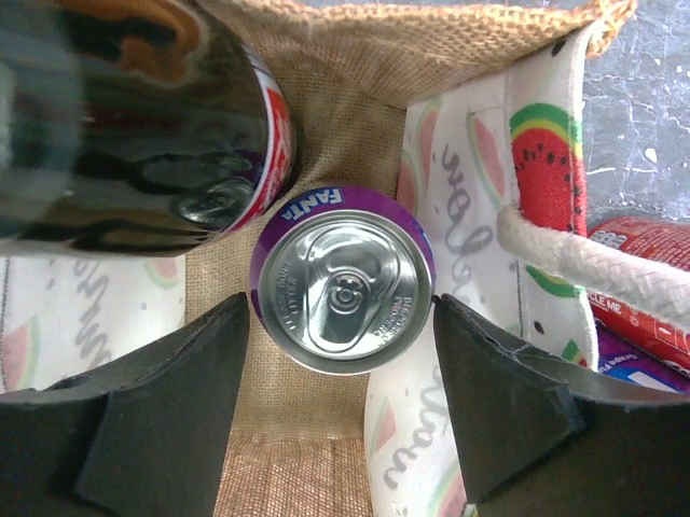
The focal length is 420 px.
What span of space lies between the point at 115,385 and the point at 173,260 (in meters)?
0.16

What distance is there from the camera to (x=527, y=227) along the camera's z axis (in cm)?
10.4

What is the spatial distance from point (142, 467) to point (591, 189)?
0.849ft

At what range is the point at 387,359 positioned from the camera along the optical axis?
138 mm

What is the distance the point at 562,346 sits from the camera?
110 millimetres

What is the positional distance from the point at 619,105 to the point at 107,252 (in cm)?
26.5

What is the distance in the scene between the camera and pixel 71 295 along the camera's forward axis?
0.492 ft

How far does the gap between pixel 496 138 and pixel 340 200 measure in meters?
0.05

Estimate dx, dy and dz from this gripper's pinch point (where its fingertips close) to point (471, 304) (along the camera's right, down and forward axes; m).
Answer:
(0.049, 0.000, 0.007)

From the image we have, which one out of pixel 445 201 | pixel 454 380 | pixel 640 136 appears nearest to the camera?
pixel 454 380

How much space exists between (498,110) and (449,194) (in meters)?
0.05

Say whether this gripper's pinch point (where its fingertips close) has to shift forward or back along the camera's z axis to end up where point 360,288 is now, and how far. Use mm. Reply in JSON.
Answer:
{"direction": "back", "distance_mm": 20}

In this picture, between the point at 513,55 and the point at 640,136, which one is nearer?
the point at 513,55

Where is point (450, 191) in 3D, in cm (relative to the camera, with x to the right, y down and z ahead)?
(4.0, -2.6, 16.0)

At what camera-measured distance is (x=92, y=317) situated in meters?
0.16

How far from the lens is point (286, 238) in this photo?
12.6 cm

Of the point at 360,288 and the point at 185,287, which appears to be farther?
the point at 185,287

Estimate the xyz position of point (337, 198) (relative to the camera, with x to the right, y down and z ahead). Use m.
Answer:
(-0.002, -0.019, 0.131)

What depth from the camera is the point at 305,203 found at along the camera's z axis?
13.1 cm

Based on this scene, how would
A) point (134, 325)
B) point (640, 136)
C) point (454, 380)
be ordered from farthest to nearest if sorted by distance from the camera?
1. point (640, 136)
2. point (134, 325)
3. point (454, 380)

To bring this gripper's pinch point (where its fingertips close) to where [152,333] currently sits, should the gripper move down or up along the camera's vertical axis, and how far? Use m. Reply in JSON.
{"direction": "down", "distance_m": 0.020}

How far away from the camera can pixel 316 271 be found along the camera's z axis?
12.8 cm

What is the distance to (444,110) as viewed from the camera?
0.15 m

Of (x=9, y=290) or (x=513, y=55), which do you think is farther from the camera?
(x=9, y=290)

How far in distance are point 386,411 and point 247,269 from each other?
110 millimetres

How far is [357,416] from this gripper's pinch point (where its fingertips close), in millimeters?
144

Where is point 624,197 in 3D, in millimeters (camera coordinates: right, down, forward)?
(165, -37, 245)
